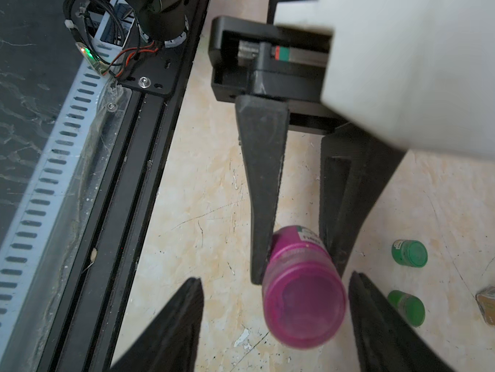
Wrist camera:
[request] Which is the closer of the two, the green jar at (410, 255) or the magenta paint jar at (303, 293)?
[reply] the magenta paint jar
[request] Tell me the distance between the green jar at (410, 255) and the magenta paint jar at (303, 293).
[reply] 31.4 centimeters
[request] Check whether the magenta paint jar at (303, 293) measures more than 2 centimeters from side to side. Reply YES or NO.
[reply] YES
